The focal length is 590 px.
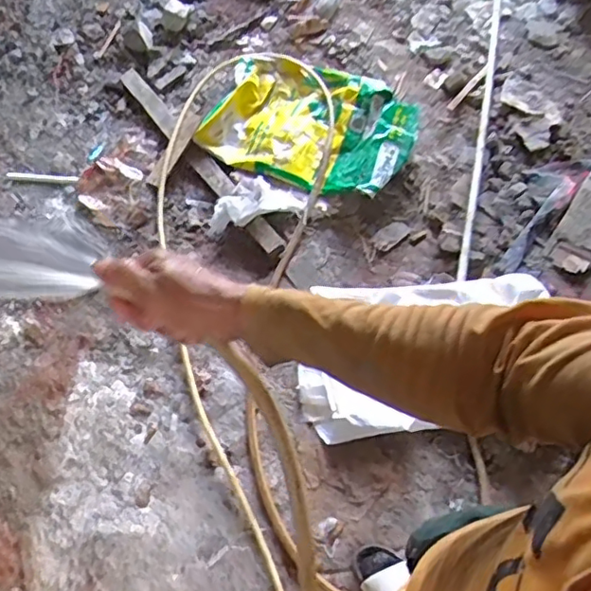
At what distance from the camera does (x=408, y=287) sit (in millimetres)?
1516

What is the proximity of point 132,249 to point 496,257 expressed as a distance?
3.182ft

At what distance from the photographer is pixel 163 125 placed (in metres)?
1.78

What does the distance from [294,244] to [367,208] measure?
9.30 inches

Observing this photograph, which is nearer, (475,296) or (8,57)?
(475,296)

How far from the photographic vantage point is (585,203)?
5.308 feet

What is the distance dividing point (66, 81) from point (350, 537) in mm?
1546

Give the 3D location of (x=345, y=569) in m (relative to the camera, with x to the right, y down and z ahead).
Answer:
(0.105, 0.580, 1.256)

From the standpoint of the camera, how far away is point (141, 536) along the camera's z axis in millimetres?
1301

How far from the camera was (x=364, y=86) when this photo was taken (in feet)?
5.64

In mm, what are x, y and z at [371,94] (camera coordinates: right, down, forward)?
(218, -575, 1694)

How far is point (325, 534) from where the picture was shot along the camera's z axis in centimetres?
128.6

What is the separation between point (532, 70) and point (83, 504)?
1.69 metres

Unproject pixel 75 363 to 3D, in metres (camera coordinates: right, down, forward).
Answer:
(-0.547, 0.168, 1.473)

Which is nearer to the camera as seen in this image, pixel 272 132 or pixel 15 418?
pixel 15 418

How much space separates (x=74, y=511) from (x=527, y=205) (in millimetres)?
1384

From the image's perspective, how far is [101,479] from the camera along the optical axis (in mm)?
1358

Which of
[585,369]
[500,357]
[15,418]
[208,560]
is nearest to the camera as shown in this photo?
[585,369]

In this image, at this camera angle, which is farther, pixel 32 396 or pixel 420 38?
pixel 420 38

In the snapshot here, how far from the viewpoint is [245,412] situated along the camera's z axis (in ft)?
4.71

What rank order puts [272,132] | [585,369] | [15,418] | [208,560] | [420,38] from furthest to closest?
[420,38], [272,132], [15,418], [208,560], [585,369]

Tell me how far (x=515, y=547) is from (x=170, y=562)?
3.589 ft

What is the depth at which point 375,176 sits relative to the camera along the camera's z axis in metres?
1.60
